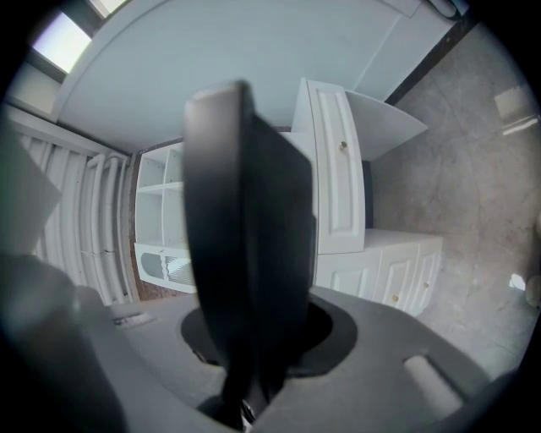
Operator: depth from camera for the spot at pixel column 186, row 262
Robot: Close to 26.6 in.
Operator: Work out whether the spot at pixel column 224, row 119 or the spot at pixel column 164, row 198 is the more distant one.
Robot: The spot at pixel column 164, row 198 is farther.
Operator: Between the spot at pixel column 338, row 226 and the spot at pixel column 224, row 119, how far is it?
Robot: Somewhere around 14.0 in.
